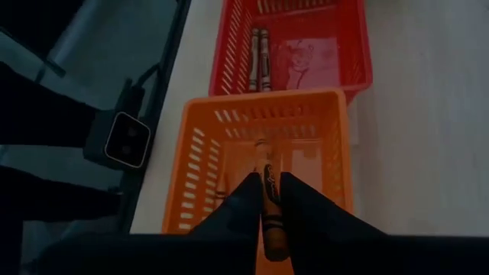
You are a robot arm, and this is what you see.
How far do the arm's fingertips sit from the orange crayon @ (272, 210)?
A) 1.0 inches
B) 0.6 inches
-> A)
